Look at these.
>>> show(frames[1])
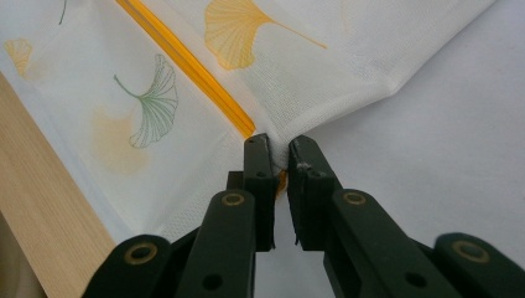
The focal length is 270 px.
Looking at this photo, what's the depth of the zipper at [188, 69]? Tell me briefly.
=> 16.3 cm from the camera.
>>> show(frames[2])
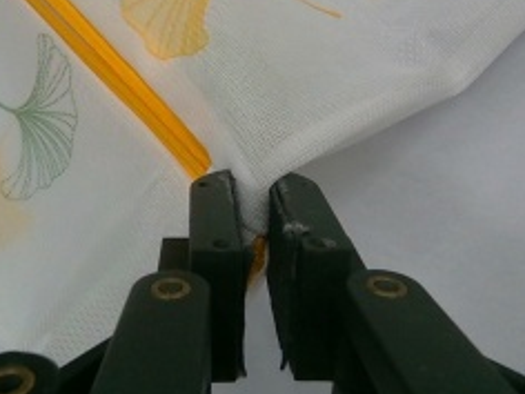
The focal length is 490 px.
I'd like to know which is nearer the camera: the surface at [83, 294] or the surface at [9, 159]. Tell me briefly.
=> Closer: the surface at [83, 294]
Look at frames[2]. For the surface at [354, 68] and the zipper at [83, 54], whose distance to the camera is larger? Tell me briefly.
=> The zipper at [83, 54] is the more distant one.
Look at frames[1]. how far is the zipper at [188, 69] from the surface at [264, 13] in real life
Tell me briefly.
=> About 5.7 cm.
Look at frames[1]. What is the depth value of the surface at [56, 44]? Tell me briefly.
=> I'd say 19.7 cm.
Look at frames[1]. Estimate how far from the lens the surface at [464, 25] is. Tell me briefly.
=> About 13.4 cm from the camera.
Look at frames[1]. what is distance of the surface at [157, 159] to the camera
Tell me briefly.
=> Maybe 16.2 cm.
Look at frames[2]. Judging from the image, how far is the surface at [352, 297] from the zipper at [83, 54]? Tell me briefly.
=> ~13.6 cm
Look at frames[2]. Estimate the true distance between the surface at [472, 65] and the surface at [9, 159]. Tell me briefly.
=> It comes to 15.2 cm.
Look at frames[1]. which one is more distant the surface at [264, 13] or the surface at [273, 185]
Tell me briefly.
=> The surface at [264, 13] is the more distant one.
